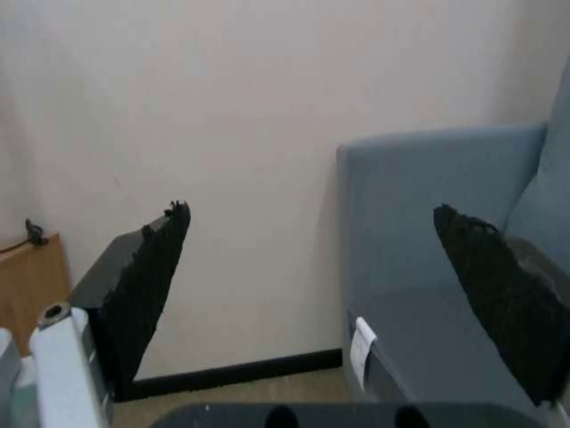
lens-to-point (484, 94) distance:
91.2 cm
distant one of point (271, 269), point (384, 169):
point (271, 269)
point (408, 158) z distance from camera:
76.5 cm
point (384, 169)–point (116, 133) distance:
77.0 cm
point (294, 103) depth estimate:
87.1 cm
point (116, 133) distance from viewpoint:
83.8 cm
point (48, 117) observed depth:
81.6 cm
